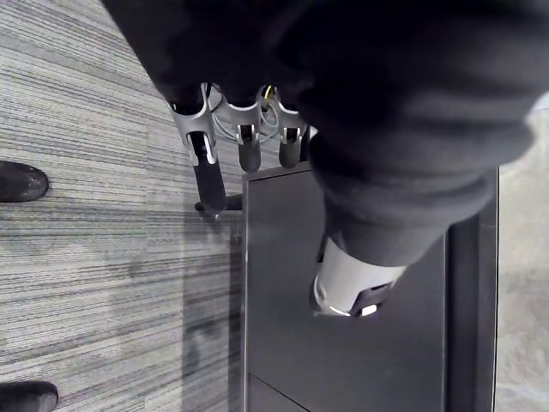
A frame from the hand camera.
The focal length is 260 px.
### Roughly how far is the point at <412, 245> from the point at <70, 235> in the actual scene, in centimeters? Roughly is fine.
59

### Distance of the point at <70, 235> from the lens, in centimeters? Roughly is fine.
47

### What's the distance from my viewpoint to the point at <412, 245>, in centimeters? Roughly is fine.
6

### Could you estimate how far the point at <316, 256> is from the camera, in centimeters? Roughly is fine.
37

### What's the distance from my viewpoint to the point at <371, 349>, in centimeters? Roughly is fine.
31

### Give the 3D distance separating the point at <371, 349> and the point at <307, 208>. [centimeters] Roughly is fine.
20

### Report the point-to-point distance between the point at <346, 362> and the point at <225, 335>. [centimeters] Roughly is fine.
47

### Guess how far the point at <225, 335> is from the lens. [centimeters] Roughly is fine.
71

